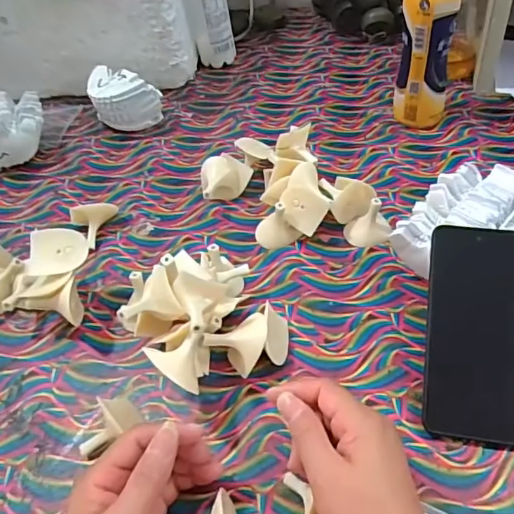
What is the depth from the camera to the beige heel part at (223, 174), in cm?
57.5
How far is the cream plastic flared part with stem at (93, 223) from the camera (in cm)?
55.0
